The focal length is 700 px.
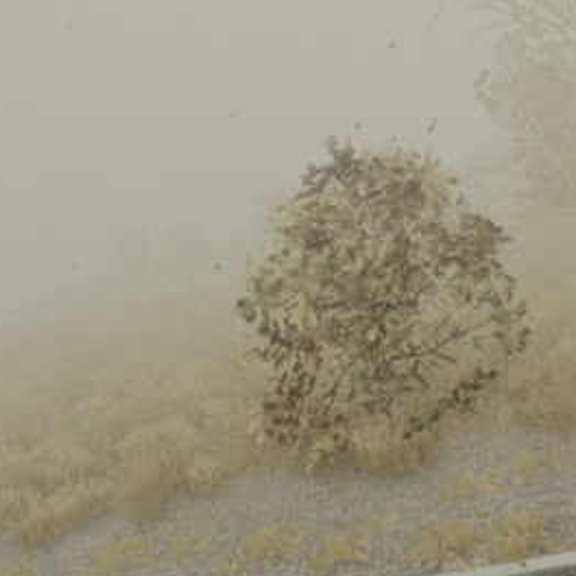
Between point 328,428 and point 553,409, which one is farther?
point 328,428

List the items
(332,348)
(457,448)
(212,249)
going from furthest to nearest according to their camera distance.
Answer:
1. (212,249)
2. (332,348)
3. (457,448)

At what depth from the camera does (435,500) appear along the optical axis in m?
6.31

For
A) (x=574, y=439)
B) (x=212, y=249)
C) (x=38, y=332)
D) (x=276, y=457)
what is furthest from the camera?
(x=212, y=249)

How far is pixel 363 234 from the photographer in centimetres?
755

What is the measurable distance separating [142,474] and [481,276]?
12.9 ft

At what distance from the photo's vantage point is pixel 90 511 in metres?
8.72

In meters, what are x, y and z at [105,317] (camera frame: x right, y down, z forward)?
(-5.06, 0.66, 22.55)

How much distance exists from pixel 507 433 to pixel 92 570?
4016 mm

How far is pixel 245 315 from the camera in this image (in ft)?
24.1

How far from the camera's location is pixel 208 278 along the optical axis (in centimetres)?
3178

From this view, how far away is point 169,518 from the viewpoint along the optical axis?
7.92 meters

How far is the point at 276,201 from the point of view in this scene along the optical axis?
34483 mm

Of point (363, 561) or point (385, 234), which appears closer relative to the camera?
point (363, 561)

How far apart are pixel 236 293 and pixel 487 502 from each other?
14.9 m

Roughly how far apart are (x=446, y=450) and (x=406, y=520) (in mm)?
1201

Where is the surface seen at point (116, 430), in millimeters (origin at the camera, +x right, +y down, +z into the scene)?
(-2202, 1855, 10824)

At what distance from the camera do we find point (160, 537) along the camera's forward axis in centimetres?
750

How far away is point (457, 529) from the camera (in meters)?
5.52

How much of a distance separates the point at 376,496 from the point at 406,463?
50 cm

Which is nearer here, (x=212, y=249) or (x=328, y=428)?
(x=328, y=428)

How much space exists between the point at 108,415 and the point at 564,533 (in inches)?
335

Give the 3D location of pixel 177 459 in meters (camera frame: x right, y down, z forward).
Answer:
(-1.09, 1.80, 8.54)
